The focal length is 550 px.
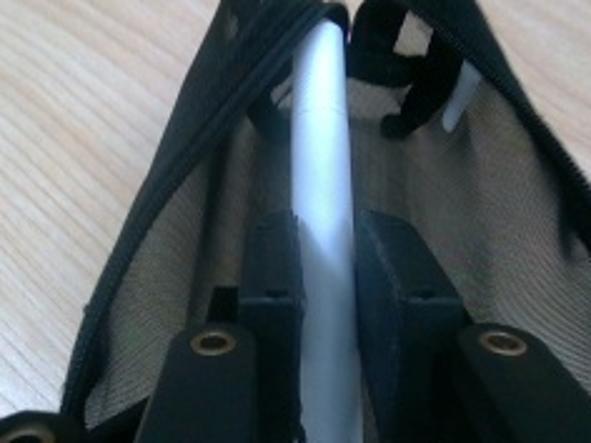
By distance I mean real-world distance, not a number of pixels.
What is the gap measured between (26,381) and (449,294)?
0.130m

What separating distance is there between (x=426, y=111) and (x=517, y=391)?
0.434 feet

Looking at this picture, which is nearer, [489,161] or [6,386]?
[6,386]

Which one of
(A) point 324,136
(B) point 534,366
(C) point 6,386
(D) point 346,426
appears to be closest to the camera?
(B) point 534,366

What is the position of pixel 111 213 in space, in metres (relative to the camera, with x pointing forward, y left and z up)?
(0.174, 0.060, 0.002)

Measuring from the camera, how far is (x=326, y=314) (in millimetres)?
96

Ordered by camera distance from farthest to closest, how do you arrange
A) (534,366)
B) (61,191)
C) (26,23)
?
(26,23) > (61,191) > (534,366)

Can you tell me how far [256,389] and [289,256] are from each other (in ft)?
0.092

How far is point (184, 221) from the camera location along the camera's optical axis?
0.561 feet

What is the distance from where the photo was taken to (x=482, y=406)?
63mm

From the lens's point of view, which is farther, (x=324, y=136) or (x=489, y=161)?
(x=489, y=161)

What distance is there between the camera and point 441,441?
0.251 feet

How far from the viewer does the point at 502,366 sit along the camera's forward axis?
0.067 metres

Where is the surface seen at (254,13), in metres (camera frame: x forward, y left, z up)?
(0.104, 0.008, 0.039)

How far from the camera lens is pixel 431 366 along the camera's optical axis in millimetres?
76

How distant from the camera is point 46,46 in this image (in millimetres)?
200

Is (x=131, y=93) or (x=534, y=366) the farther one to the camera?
(x=131, y=93)

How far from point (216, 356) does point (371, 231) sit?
0.127 feet

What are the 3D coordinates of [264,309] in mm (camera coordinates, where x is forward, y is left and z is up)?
(75, 4, -12)

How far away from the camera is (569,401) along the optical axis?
0.061 m

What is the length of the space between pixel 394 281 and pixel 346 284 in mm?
22

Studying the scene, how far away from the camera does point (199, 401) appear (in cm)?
6.1

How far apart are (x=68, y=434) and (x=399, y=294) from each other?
45 mm
